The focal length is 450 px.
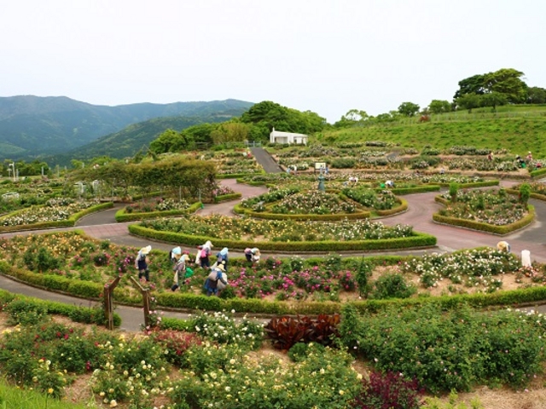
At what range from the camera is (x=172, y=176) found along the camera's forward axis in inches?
1255

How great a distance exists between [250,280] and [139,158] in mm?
55074

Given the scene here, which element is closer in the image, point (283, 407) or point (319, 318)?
point (283, 407)

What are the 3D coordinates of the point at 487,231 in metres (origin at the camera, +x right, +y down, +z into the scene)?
(10.62, 1.33, 22.41)

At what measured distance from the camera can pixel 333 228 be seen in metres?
21.8

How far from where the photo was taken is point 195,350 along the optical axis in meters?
8.95

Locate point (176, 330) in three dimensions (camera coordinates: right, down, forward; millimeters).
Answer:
(-2357, 3064, 11023)

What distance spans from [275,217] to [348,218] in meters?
4.05

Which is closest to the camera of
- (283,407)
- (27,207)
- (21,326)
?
(283,407)

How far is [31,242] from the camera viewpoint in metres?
19.9

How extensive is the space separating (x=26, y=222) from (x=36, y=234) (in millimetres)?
5530

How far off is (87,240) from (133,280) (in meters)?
10.2

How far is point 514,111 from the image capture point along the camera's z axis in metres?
71.0

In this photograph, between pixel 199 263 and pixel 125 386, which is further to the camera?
pixel 199 263

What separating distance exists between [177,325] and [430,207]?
22189mm

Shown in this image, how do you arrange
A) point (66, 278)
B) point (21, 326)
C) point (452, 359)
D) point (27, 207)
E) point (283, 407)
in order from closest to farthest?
point (283, 407) → point (452, 359) → point (21, 326) → point (66, 278) → point (27, 207)

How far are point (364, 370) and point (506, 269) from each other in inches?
359

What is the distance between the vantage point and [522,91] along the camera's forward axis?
78250mm

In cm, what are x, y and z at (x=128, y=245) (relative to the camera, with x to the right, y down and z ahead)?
(-668, 191, 2092)

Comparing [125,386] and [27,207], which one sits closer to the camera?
[125,386]

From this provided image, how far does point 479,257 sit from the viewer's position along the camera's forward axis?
1652 cm

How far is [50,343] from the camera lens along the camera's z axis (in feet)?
30.0

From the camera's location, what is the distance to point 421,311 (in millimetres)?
10445
